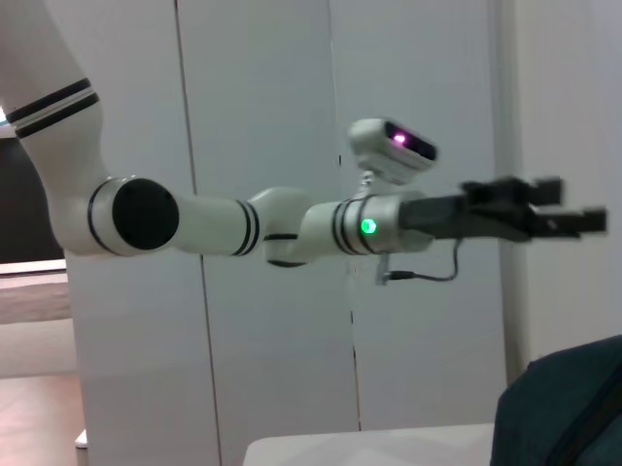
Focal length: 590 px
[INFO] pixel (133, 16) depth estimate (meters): 1.35
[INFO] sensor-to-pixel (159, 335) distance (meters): 1.43
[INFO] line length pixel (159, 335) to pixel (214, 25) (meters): 0.74
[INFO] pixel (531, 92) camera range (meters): 1.20
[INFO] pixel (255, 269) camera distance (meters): 1.41
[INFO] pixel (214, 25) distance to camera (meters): 1.36
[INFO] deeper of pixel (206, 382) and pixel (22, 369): pixel (22, 369)
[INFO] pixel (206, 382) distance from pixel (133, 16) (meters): 0.87
